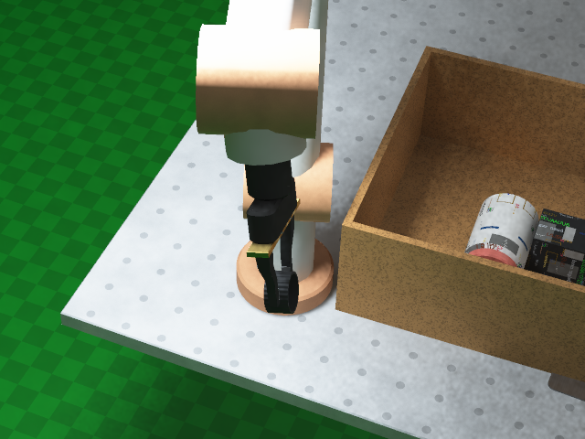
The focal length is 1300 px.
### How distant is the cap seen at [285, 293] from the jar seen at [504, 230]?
Close to 0.57 m.

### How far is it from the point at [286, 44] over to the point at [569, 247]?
Roughly 0.73 m.

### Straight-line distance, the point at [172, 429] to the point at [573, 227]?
My estimate is 1.14 m.

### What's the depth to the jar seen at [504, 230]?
Close to 1.80 m.

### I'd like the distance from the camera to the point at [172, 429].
2.66 m or so.

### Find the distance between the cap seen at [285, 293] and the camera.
Looks like 1.32 m.

